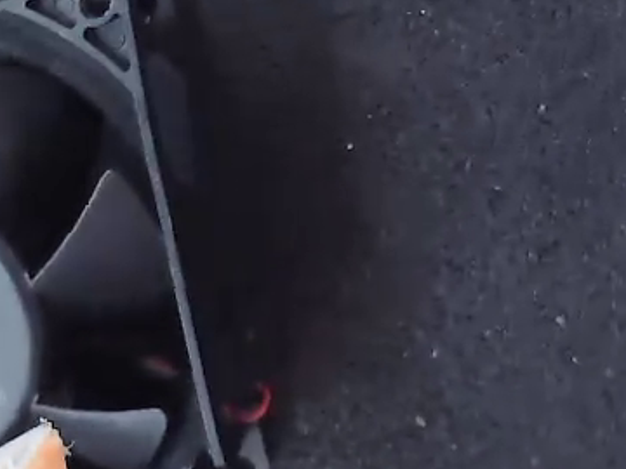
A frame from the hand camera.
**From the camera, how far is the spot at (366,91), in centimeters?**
15.9 cm

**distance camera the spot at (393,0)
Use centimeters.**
15.6 cm

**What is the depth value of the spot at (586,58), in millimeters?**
155 mm

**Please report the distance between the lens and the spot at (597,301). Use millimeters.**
163 mm

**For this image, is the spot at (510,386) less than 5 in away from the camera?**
no

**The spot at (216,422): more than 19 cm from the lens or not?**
no

